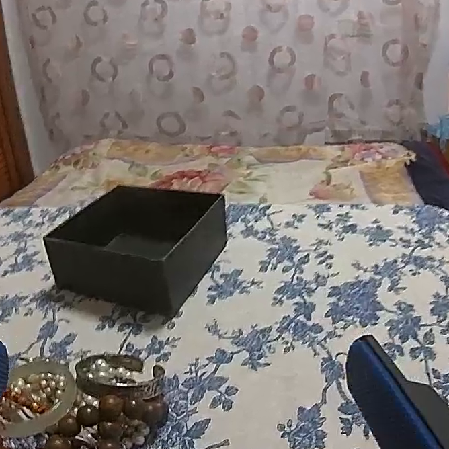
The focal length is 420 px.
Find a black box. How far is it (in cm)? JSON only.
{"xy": [151, 228], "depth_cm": 45.2}
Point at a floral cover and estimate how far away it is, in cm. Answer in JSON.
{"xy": [356, 171], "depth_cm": 124.0}
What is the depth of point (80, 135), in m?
2.39
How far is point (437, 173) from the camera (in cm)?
114.5
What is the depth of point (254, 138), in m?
2.22
